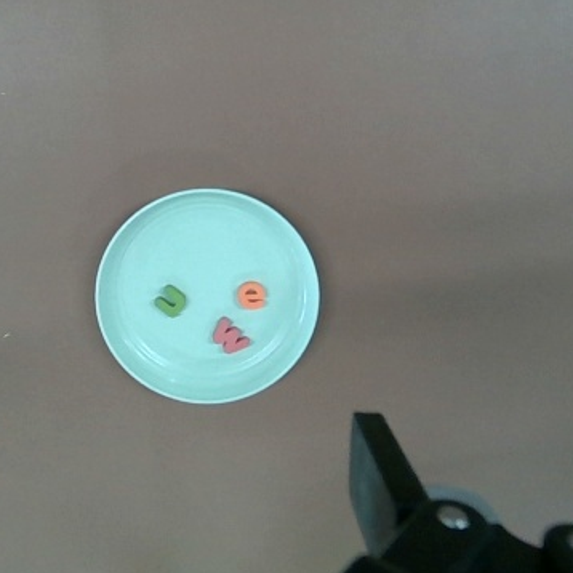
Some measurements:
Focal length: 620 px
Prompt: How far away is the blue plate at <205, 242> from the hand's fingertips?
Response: 394mm, roughly.

